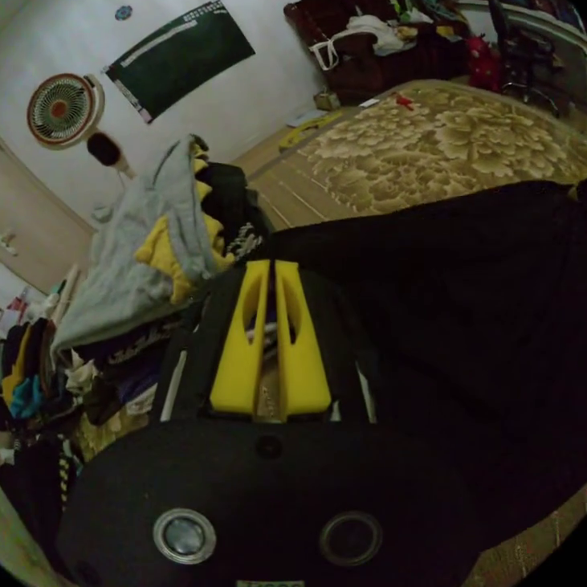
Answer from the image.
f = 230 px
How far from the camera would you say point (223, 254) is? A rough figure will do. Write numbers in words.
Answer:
Twenty-four centimetres
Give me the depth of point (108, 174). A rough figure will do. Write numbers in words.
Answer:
One hundred sixty-five centimetres
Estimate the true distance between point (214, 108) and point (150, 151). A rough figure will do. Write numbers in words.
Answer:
Eighty centimetres
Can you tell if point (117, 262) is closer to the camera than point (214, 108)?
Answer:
Yep
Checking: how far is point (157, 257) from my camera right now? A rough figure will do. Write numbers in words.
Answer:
Eighteen centimetres
